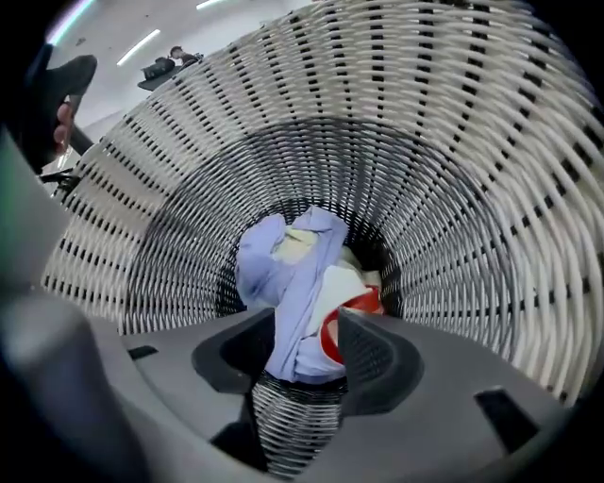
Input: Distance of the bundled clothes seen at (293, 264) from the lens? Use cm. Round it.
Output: 25
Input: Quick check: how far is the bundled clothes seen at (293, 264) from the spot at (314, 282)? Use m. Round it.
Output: 0.06
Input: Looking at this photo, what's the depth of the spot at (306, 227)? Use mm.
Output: 285
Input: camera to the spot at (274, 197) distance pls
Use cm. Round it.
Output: 28
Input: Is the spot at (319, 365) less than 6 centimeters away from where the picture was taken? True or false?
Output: false
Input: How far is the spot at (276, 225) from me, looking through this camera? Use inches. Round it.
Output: 11
